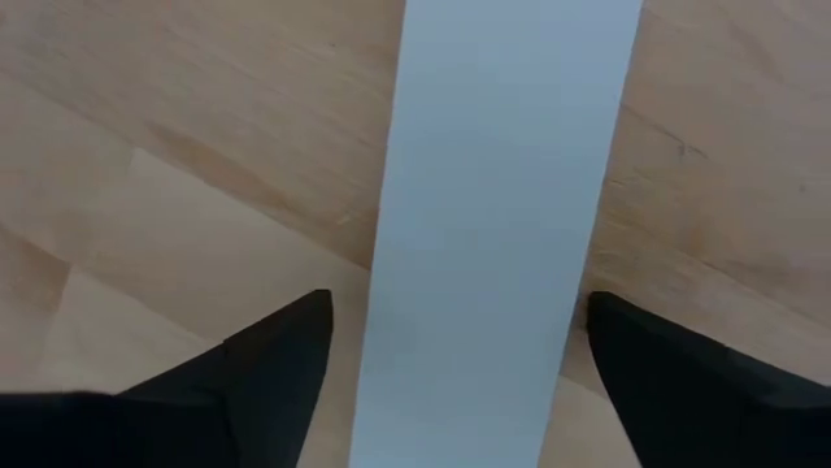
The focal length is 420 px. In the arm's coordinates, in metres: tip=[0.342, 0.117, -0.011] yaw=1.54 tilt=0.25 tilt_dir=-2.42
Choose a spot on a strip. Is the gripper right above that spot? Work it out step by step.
Strip: at (500, 195)
Going straight down, the gripper lands at: (459, 307)
Gap right in the image ≈ 0.009 m
Gap up in the image ≈ 0.029 m
Image right, in the arm's axes = (cos(yaw), sin(yaw)) = (cos(1.54), sin(1.54)) = (0.031, 1.000)
Image up, in the arm's axes = (-sin(yaw), cos(yaw)) = (-1.000, 0.031)
Move = gap right × image right + gap up × image up = 0.009 × (0.031, 1.000) + 0.029 × (-1.000, 0.031) = (-0.029, 0.010) m
Goal = tip + move = (0.342, 0.117) + (-0.029, 0.010) = (0.313, 0.127) m
Distance to move = √((-0.029)² + 0.010²) = 0.031 m
Lined up (within 0.02 m)? 0.031 ≥ 0.02, so no
